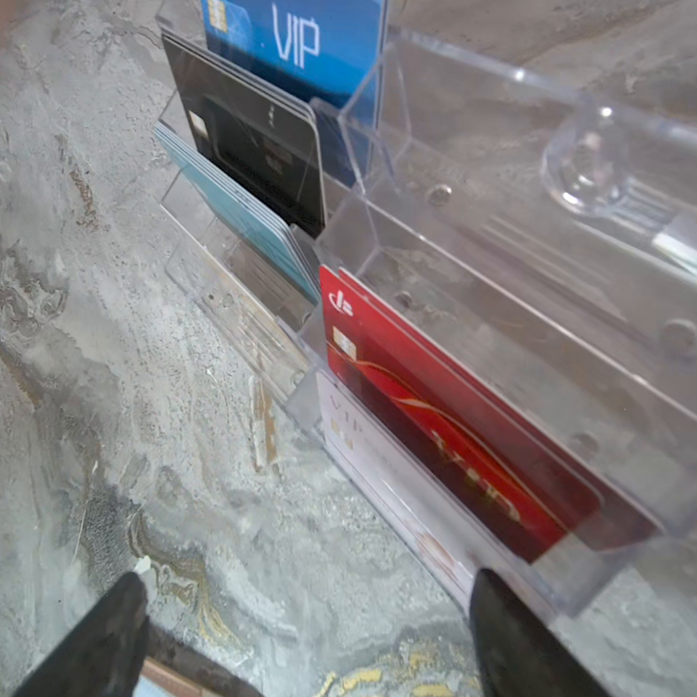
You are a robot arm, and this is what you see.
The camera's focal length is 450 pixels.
gripper tip distance to the blue credit card at <293, 6>: 139 mm.
